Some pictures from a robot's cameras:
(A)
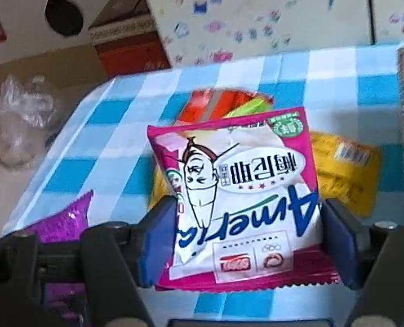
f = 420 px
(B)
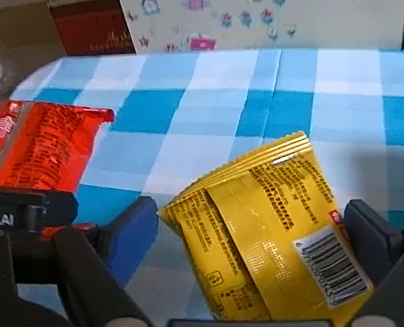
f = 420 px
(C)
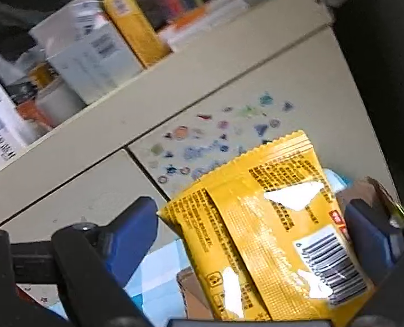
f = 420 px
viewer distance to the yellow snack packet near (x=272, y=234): 13cm
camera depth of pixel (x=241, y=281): 13cm
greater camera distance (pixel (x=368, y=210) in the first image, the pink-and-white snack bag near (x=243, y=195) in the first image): pixel (x=368, y=210) in the first image
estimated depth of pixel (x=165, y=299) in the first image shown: 30cm
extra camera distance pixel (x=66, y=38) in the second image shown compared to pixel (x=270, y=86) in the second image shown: 29cm
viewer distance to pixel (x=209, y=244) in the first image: 13cm
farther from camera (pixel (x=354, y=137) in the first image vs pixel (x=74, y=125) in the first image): pixel (x=74, y=125) in the first image
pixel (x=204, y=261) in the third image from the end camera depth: 13cm
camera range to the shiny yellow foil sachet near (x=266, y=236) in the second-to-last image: 13cm
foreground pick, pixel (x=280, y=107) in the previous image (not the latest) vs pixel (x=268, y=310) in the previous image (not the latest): pixel (x=268, y=310) in the previous image (not the latest)
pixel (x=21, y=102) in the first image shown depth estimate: 88cm
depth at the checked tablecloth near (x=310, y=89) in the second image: 33cm
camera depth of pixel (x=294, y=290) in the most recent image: 12cm
